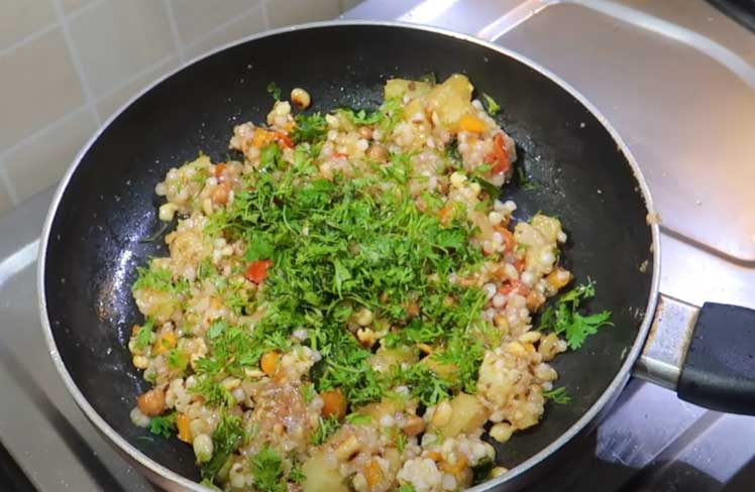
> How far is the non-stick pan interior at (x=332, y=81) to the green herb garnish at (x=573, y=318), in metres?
About 0.156 metres apart.
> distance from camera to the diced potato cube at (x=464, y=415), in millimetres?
Maybe 501 millimetres.
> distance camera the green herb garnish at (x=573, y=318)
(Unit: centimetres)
Approximately 52.7 centimetres.
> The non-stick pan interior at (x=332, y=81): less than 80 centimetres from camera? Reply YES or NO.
YES.
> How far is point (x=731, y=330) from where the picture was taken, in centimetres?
Somewhere near 45.7 centimetres.
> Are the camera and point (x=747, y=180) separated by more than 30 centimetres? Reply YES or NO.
YES.
